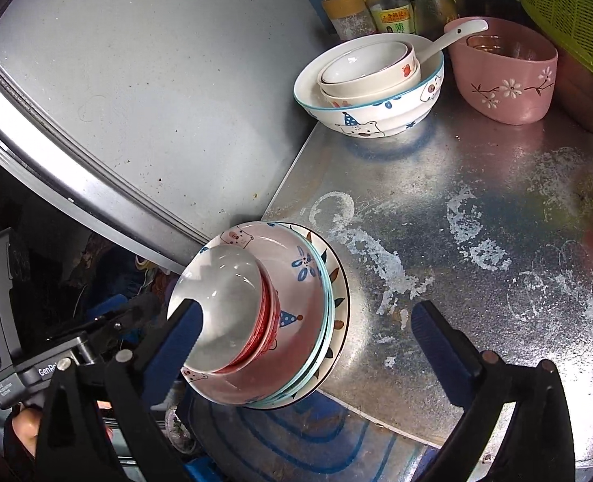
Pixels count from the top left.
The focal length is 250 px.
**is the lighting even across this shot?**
No, the metal surface has bright glare patches while the lower left is quite dark.

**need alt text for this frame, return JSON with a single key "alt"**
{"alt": "Wrist-camera view of stacked bowls and plates on a worn metal counter, with dark gripper fingers at the lower edge"}

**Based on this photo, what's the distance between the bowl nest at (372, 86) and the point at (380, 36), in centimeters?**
15.6

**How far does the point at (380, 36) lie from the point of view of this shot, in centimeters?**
25.5

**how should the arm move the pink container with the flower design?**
Grip it gently and keep it upright, since there may be something inside.

